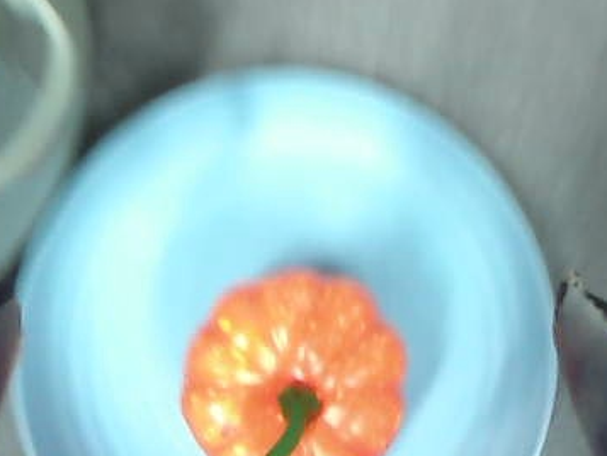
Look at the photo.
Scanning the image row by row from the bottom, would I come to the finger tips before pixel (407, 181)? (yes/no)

Yes.

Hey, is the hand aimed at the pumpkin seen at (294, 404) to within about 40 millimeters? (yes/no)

No.

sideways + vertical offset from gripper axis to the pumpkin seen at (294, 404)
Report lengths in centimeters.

0.2 centimeters to the right and 8.7 centimeters down.

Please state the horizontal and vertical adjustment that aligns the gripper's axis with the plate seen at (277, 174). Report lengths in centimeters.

0.5 centimeters to the left and 5.1 centimeters down.

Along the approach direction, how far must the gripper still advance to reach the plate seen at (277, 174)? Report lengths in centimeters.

Approximately 18.0 centimeters.

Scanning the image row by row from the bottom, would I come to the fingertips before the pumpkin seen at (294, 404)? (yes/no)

No.

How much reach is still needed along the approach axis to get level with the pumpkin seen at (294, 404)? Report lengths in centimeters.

Approximately 8.0 centimeters.

